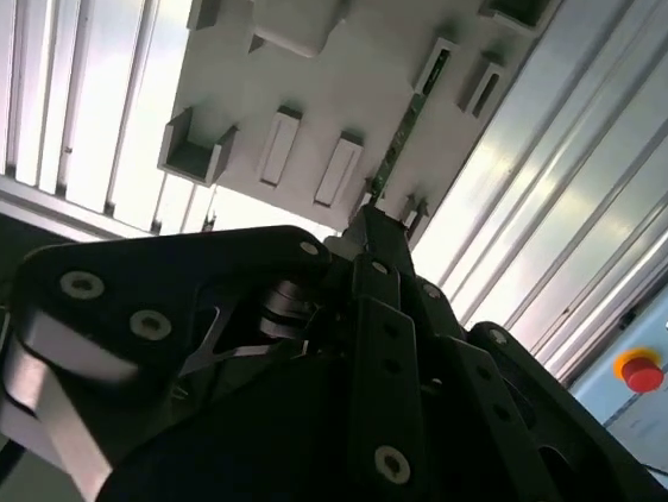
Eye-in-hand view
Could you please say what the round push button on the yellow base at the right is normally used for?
Stopping a machine in an emergency.

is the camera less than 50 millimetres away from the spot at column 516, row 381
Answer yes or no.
No.

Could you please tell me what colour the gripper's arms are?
The gripper's arms are black.

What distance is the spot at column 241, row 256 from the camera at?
102 millimetres.

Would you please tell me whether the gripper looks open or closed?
It looks closed.

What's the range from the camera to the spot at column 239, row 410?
72 millimetres.

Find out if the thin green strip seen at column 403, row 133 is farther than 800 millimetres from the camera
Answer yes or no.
No.

